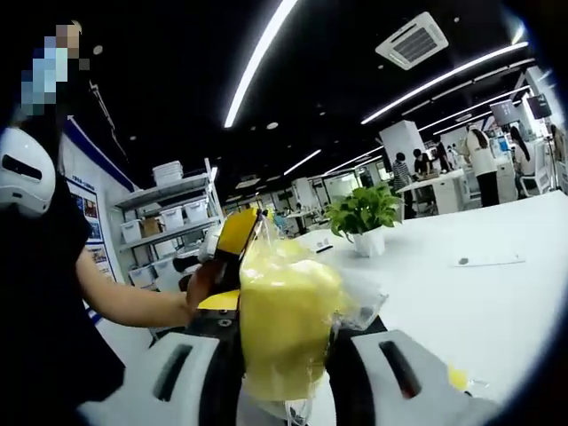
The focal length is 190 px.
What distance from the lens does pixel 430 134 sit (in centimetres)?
458.9

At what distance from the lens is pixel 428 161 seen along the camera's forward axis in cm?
297.7

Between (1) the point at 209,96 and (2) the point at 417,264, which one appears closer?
(2) the point at 417,264

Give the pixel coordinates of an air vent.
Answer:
[417,40]

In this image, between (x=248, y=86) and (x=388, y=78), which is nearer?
(x=248, y=86)

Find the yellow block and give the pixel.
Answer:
(282, 330)

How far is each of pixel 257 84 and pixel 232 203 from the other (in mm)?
4086

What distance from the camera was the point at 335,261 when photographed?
90.7cm

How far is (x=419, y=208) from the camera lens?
12.251 ft

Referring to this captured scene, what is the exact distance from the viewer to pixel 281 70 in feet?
6.530

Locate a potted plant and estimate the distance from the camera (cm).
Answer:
(362, 217), 70.2 cm

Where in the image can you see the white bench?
[497,311]

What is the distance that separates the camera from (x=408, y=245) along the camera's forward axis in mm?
712

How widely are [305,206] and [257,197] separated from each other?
1.546 meters

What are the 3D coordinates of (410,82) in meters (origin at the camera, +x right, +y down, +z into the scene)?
(2.437, -2.494, 2.390)

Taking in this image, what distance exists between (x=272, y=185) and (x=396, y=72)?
4839mm

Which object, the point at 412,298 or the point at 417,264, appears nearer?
the point at 412,298

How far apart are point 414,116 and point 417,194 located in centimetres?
301.9

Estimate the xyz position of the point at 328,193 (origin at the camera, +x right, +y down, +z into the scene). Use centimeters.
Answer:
(133.3, -48.8, 566.6)

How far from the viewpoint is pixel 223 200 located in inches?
221.95

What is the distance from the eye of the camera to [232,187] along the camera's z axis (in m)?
5.548
